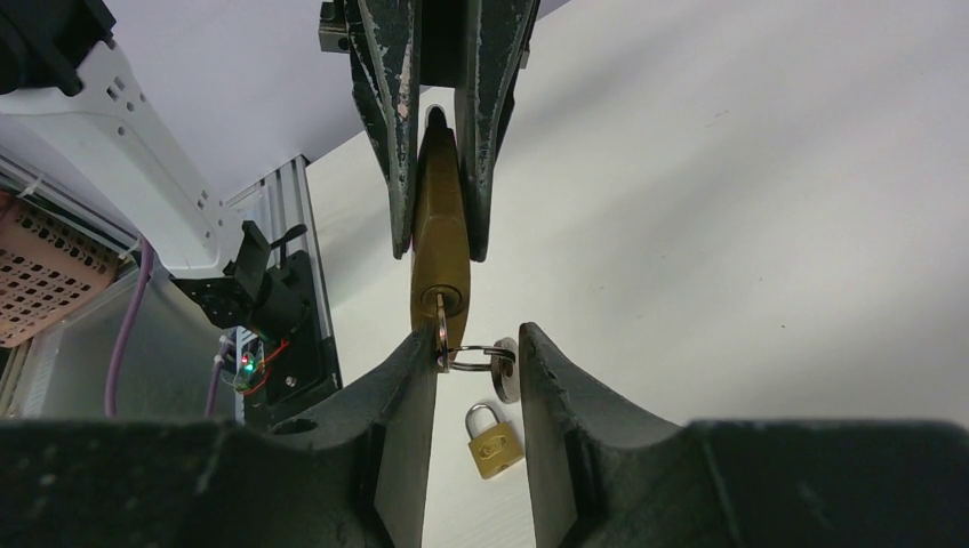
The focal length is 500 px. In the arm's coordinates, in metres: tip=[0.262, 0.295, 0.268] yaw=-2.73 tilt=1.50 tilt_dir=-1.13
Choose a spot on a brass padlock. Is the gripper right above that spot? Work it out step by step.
Brass padlock: at (496, 448)
Spot straight below the gripper: (476, 331)
Offset right in the image ≈ -0.088 m, ignoring height (the point only appears right of the landing spot because of the viewpoint)
Offset up in the image ≈ 0.039 m, ignoring height (the point only appears below the landing spot because of the viewpoint)
Image right, in the arm's axes = (cos(yaw), sin(yaw)) = (cos(-2.73), sin(-2.73)) = (-0.916, -0.400)
Image up, in the arm's axes = (-sin(yaw), cos(yaw)) = (0.400, -0.916)
Move = offset right · image right + offset up · image up = -0.088 · (-0.916, -0.400) + 0.039 · (0.400, -0.916) = (0.096, -0.001) m
New position = tip + move = (0.262, 0.295) + (0.096, -0.001) = (0.358, 0.294) m
Length of the move = √(0.096² + (-0.001)²) = 0.096 m
Lined up (within 0.02 m)? 0.096 ≥ 0.02, so no
